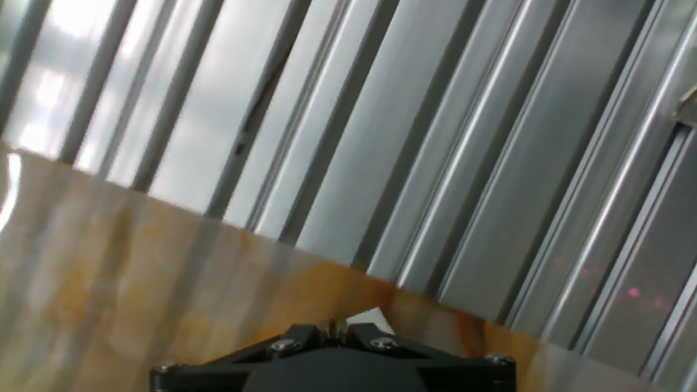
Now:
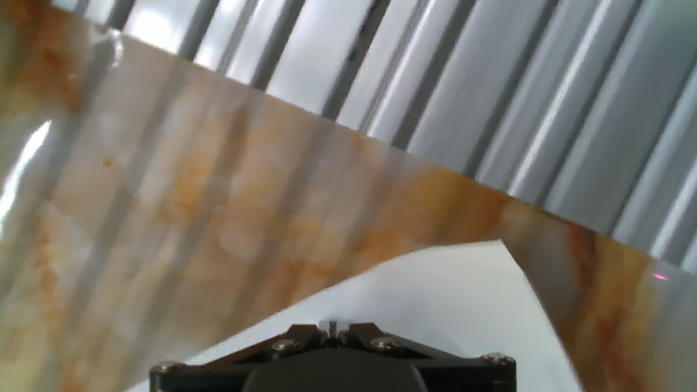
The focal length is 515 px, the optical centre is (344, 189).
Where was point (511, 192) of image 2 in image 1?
[399, 284]
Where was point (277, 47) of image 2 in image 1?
[157, 148]
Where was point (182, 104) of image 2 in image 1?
[64, 209]
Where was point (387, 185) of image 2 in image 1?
[275, 281]
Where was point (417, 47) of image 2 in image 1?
[298, 143]
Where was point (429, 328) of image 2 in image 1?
out of view
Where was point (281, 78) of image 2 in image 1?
[164, 177]
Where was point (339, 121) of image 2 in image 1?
[225, 220]
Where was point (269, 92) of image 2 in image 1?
[151, 193]
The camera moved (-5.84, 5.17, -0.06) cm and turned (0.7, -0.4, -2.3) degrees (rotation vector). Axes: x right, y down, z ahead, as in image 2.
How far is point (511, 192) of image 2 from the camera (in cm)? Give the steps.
In image 1: (399, 284)
Lens distortion: small
With the camera's turn undone = (399, 284) rotated by (-0.7, 0.4, 2.3) degrees = (399, 293)
Disparity in x = 399 - 511 = -112 px
Pixels from centre = 399 - 344 = 55 px
Depth = (focal length × move right - pixels from centre × move ahead) / disparity = (515 × (-5.84) - 55 × (-0.06)) / (-112) = (-3007.6 - (-3.3)) / (-112) = -3004.3 / (-112) = 26.8 cm
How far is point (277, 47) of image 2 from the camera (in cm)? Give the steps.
In image 1: (157, 148)
Lens distortion: small
With the camera's turn undone = (157, 148) rotated by (-0.7, 0.4, 2.3) degrees = (163, 147)
Disparity in x = 163 - 277 = -114 px
Pixels from centre = 163 - 344 = -181 px
Depth = (focal length × move right - pixels from centre × move ahead) / disparity = (515 × (-5.84) - (-181) × (-0.06)) / (-114) = (-3007.6 - 10.86) / (-114) = -3018.46 / (-114) = 26.5 cm
